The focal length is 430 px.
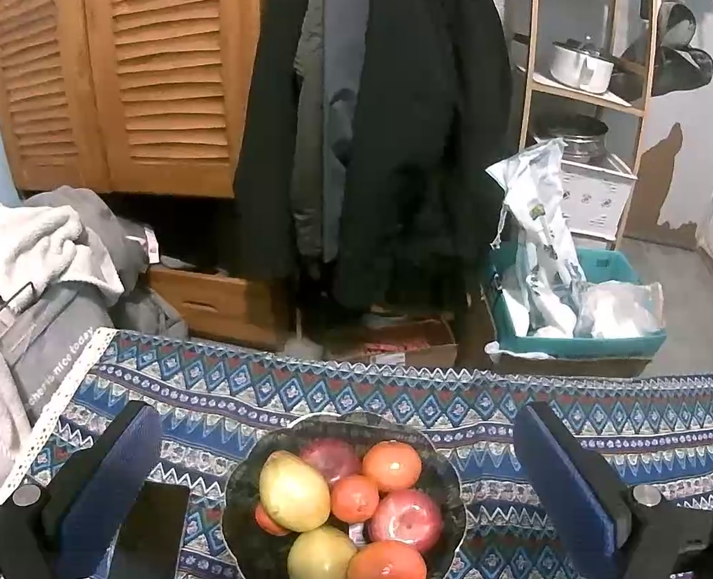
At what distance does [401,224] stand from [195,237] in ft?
1.945

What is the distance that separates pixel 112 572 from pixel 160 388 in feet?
0.845

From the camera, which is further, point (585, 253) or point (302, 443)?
point (585, 253)

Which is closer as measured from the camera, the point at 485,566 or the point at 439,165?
the point at 485,566

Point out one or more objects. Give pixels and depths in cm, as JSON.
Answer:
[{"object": "teal bin", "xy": [576, 327], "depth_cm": 71.6}, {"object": "black phone", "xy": [148, 546], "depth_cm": 34.9}, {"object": "patterned blue tablecloth", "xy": [654, 474], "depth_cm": 43.7}, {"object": "dark bowl", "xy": [443, 480], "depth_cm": 41.0}]

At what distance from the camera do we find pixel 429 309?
1.019 metres

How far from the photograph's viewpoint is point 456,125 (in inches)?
25.81

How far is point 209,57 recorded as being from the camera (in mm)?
645

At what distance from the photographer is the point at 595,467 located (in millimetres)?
77

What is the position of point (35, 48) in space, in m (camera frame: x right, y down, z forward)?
(-0.704, -0.535, 0.633)

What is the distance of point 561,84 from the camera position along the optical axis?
785 millimetres

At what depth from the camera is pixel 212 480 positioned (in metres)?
0.439

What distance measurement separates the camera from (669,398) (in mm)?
514

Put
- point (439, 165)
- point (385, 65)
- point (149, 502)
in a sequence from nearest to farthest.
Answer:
point (149, 502) < point (385, 65) < point (439, 165)

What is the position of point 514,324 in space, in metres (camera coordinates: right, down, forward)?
(0.284, 0.063, 0.730)

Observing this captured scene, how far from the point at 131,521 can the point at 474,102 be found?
0.755 meters

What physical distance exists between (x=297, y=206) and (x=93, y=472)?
0.668 metres

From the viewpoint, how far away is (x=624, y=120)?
0.996 metres
